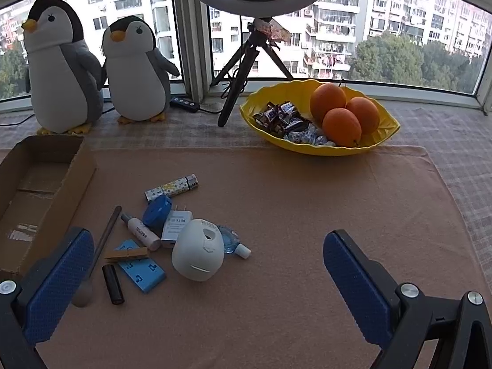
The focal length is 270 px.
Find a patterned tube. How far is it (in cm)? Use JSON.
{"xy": [171, 186], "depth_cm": 40.4}
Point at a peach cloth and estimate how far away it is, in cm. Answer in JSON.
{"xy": [272, 197], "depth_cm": 38.6}
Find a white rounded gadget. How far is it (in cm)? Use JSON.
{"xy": [200, 248], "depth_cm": 27.1}
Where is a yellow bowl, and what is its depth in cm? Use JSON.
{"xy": [383, 136], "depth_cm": 43.2}
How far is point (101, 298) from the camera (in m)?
0.284
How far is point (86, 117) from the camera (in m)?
0.541
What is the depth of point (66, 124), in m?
0.535
